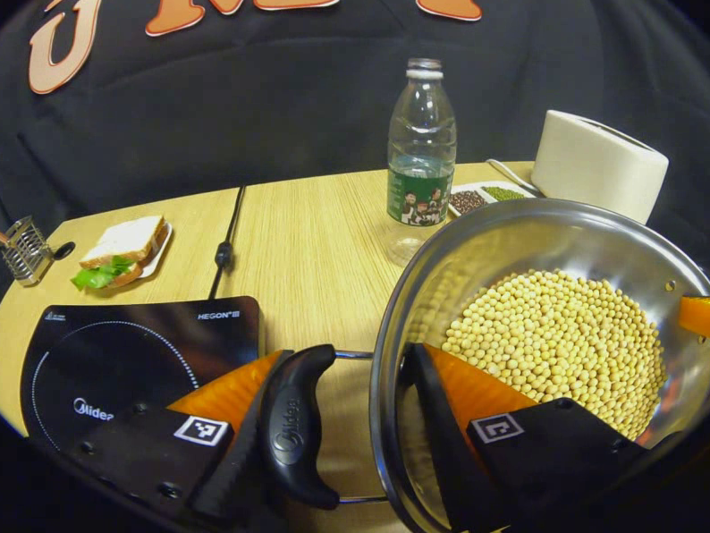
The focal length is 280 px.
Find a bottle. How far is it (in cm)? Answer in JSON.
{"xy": [421, 145], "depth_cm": 21.5}
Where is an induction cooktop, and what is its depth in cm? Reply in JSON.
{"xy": [131, 351], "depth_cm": 14.7}
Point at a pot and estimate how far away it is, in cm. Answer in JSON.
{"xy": [543, 234], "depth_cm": 19.0}
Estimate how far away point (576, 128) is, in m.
0.28
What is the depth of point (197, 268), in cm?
30.3
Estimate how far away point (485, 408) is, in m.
0.07
